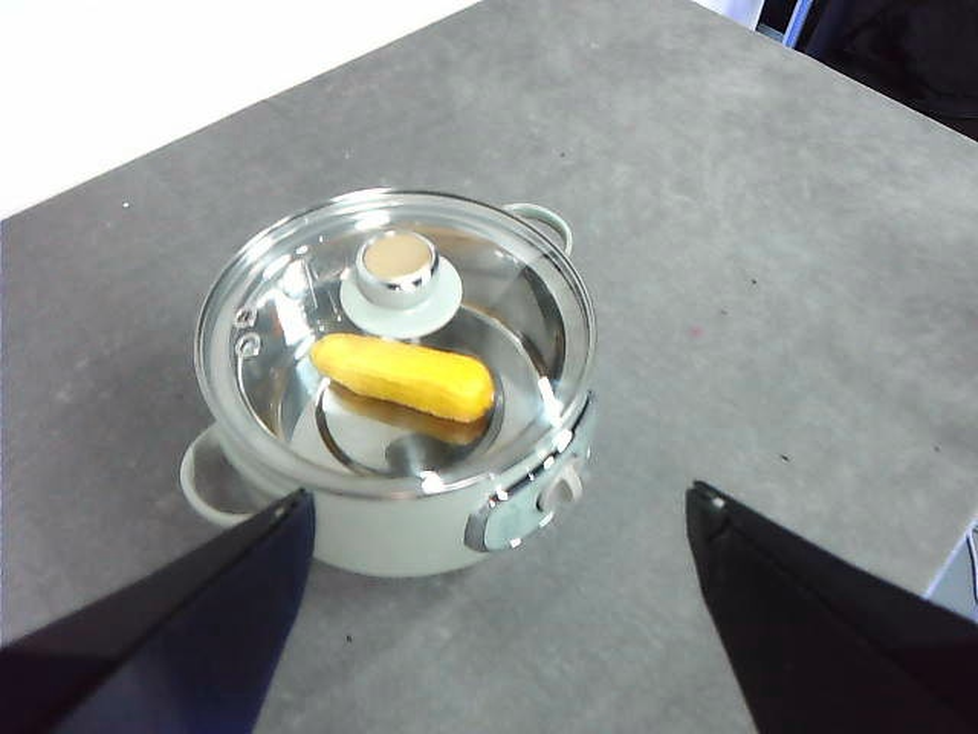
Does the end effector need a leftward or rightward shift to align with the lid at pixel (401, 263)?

Left

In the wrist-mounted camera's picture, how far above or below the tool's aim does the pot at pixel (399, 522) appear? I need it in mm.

140 millimetres down

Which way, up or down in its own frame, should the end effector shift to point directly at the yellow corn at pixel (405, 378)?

Down

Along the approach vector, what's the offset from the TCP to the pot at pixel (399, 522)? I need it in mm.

211 millimetres

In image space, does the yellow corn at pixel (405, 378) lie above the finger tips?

Yes

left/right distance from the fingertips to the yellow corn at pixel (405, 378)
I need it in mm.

65 millimetres to the left

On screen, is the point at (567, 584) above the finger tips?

No

